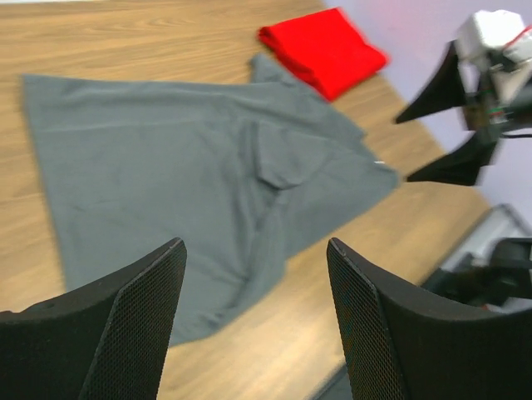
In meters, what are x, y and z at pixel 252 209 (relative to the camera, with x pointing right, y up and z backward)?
(-0.024, -0.008, -0.490)

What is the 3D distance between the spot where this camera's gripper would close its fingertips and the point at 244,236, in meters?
0.318

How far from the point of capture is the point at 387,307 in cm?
7.5

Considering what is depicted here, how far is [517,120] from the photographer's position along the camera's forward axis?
319 mm

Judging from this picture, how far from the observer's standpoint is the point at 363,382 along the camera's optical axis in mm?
95

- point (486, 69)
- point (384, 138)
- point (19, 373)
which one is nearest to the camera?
point (19, 373)

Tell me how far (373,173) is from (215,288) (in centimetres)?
38.4

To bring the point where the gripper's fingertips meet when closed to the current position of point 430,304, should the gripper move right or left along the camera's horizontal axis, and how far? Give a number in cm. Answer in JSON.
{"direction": "right", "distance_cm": 4.3}

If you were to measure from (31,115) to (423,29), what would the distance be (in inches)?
30.96

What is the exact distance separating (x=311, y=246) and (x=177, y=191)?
8.53 inches

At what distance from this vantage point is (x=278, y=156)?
55.7 cm

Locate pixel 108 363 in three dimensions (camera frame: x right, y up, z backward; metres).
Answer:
(-0.040, -0.040, -0.080)

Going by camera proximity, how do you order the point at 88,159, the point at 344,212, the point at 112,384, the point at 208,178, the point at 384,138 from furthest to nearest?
the point at 384,138 → the point at 344,212 → the point at 208,178 → the point at 88,159 → the point at 112,384

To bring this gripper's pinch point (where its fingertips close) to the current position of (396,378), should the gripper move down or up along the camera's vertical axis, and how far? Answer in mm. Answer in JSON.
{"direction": "down", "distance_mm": 19}

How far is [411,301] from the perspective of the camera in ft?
0.253

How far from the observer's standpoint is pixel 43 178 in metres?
0.396

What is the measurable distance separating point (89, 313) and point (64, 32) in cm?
58.7

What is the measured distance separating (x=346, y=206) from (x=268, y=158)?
0.160m

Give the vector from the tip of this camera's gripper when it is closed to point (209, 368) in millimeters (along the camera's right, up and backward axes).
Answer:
(-62, -171, -226)

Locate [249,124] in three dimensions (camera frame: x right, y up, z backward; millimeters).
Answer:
(-32, 137, -563)

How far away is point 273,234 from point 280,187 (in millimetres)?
85

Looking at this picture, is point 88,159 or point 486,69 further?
point 88,159

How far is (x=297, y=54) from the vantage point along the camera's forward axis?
2.156 ft

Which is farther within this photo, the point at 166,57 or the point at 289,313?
the point at 166,57

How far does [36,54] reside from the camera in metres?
0.466

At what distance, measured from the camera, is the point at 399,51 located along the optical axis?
79.2cm

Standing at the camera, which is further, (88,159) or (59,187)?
(88,159)
